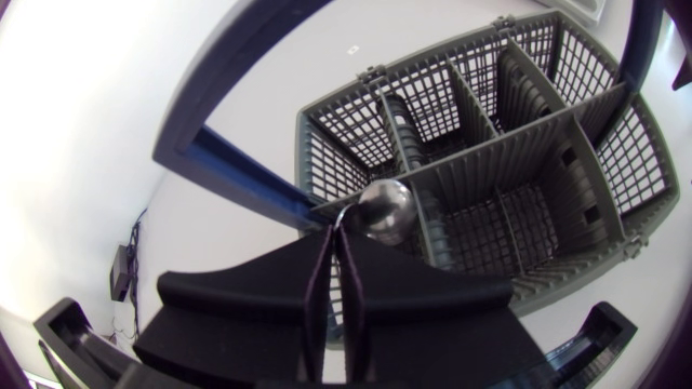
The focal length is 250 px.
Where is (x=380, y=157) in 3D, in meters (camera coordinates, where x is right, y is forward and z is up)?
(0.039, 0.213, 0.017)

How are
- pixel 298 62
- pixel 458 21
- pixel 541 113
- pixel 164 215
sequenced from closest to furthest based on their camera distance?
1. pixel 541 113
2. pixel 458 21
3. pixel 298 62
4. pixel 164 215

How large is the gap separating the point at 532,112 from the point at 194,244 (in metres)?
0.502

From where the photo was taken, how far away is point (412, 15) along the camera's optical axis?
0.310m

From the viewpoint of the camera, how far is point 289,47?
45.1cm

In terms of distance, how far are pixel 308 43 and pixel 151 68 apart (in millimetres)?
372

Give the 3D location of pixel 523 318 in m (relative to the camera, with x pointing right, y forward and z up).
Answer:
(0.155, 0.131, -0.117)

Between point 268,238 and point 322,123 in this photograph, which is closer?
point 322,123

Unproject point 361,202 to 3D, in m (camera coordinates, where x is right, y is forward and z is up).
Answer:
(0.011, 0.108, -0.012)

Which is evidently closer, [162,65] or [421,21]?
[421,21]

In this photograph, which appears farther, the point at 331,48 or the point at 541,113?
the point at 331,48

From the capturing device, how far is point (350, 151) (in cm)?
20.1

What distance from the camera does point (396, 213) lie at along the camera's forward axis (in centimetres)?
10.2

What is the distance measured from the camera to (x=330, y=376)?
0.193 meters

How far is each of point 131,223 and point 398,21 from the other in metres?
0.947

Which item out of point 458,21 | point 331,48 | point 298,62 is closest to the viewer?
point 458,21

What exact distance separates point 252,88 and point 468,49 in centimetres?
43.3

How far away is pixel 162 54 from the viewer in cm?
40.1

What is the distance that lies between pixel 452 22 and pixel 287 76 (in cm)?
29.1

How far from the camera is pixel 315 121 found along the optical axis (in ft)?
0.561

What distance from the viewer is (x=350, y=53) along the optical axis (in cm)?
34.4

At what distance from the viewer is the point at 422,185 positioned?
12.0cm

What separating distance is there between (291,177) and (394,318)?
281mm
